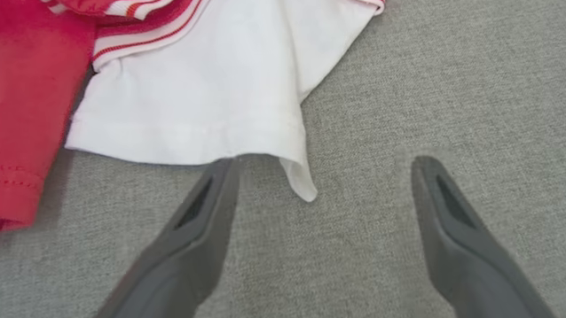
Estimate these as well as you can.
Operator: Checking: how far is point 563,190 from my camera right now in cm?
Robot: 14.6
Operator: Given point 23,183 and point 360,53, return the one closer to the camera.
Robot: point 23,183
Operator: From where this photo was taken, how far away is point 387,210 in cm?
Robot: 15.4
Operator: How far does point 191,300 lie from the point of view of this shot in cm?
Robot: 8.3
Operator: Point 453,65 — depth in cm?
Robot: 18.2
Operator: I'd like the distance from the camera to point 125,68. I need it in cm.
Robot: 19.6
